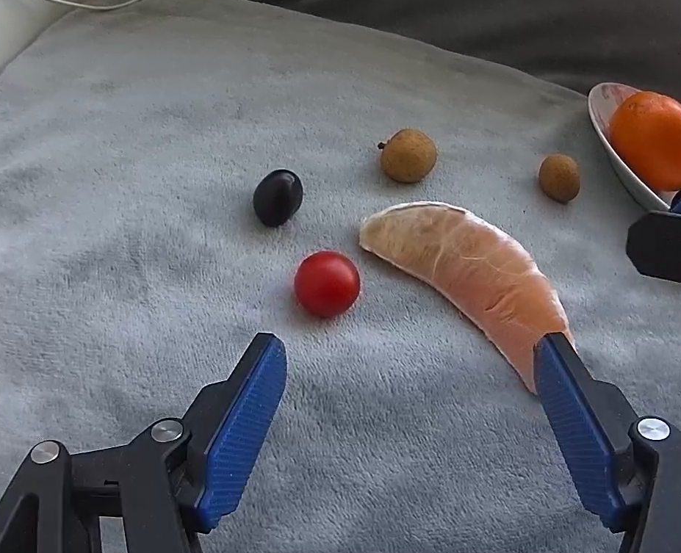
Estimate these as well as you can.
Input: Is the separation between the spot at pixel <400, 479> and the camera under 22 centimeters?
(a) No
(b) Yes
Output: b
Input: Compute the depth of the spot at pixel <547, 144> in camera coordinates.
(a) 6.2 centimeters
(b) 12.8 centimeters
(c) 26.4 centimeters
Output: c
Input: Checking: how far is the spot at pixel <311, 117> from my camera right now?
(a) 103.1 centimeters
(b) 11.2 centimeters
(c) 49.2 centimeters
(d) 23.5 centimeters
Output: d
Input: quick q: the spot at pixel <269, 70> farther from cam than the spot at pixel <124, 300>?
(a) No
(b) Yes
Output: b
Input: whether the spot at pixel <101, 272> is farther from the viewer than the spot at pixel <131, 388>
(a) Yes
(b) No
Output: a
